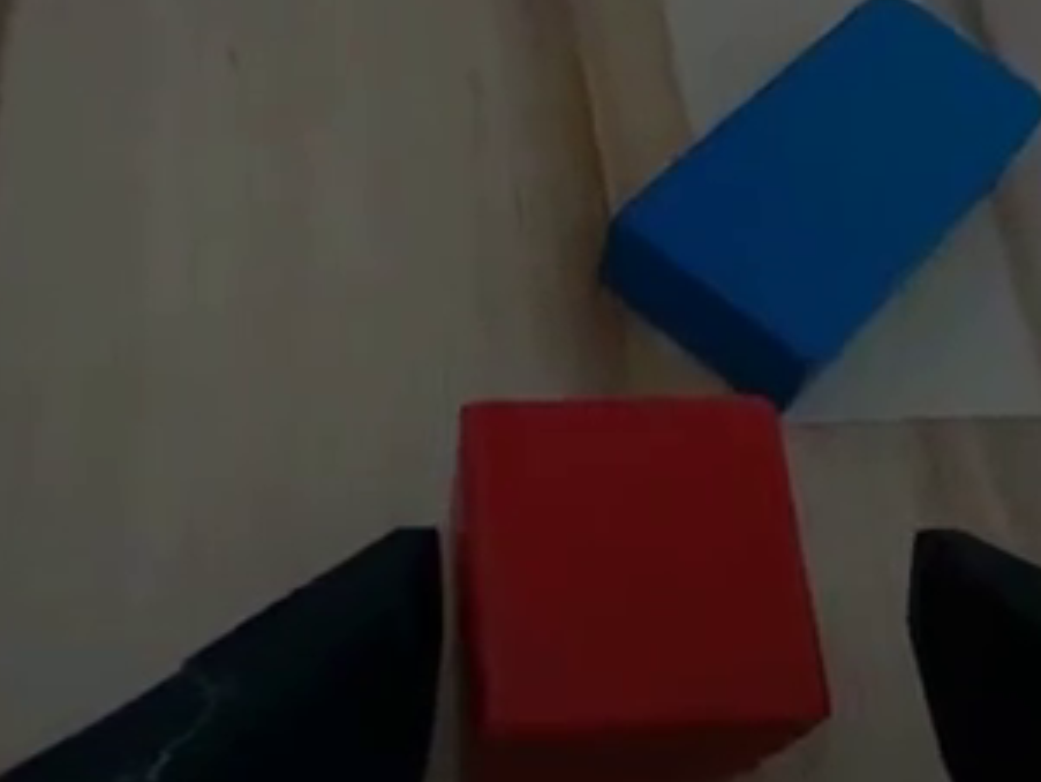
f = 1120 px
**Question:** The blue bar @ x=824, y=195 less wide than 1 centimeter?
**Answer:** no

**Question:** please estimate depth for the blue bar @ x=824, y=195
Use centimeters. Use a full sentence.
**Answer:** From where the picture was taken, the blue bar @ x=824, y=195 is about 14.0 centimeters away.

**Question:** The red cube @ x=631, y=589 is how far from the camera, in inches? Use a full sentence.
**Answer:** The red cube @ x=631, y=589 is at a depth of 3.6 inches.

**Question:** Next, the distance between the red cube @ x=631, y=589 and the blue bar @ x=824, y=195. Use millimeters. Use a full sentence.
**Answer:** The real-world distance between the red cube @ x=631, y=589 and the blue bar @ x=824, y=195 is approximately 68 millimeters.

